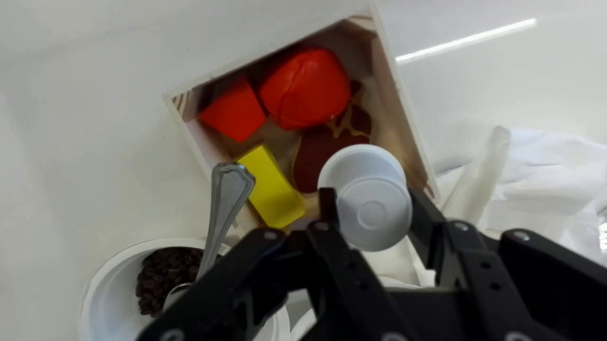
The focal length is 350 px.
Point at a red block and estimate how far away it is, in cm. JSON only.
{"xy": [235, 113], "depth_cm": 22.2}
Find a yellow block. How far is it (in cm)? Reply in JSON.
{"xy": [270, 187], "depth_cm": 24.8}
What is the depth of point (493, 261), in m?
0.10
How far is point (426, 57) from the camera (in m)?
0.26
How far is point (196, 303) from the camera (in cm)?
8.8
